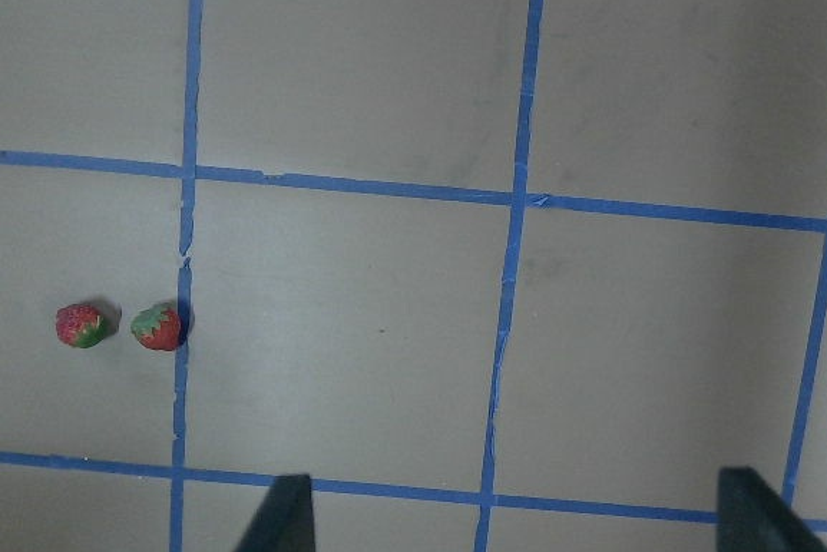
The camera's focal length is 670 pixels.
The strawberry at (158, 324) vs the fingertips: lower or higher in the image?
Higher.

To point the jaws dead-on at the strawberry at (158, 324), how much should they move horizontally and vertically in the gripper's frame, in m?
Left: 0.23 m, then down: 0.03 m.

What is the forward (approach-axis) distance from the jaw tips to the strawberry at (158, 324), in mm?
315 mm.

